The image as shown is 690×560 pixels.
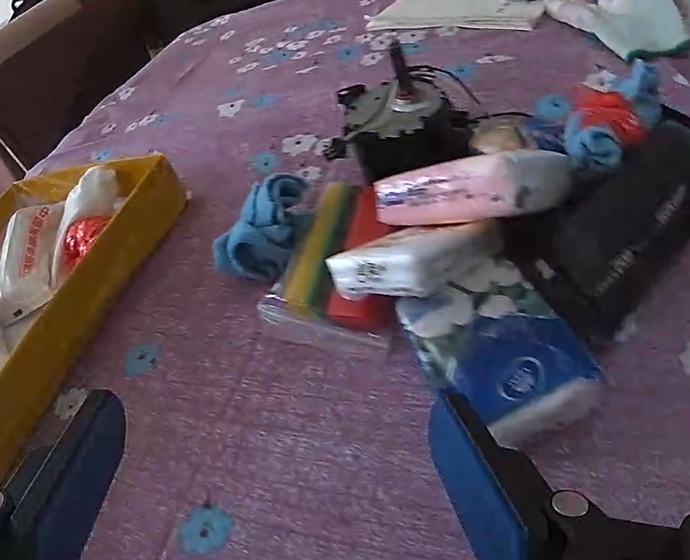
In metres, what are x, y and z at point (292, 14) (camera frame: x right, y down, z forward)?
(-0.063, -0.365, 0.639)

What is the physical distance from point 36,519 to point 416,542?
0.133 metres

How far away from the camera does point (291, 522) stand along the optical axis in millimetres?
181

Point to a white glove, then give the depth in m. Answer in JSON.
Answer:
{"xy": [626, 14], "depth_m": 0.315}

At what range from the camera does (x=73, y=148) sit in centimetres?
52.7

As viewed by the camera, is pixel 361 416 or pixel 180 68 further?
pixel 180 68

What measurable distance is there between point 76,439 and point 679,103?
0.346 meters

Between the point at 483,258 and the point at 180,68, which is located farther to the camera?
the point at 180,68

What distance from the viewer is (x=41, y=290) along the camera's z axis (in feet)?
1.049

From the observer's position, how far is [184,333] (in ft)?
0.894

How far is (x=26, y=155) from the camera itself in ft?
3.007

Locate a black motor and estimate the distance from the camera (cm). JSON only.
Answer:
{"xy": [405, 124], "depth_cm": 25.2}

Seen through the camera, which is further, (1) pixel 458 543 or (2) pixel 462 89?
(2) pixel 462 89

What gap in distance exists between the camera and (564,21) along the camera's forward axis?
1.243ft

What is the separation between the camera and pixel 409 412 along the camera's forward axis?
7.93 inches

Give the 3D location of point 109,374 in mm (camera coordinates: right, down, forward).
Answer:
(-133, 55, 267)

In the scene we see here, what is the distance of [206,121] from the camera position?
0.452m

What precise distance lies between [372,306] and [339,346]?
0.081 feet

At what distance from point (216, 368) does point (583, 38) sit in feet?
1.215

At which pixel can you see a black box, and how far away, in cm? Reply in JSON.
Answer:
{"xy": [633, 227], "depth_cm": 18.7}
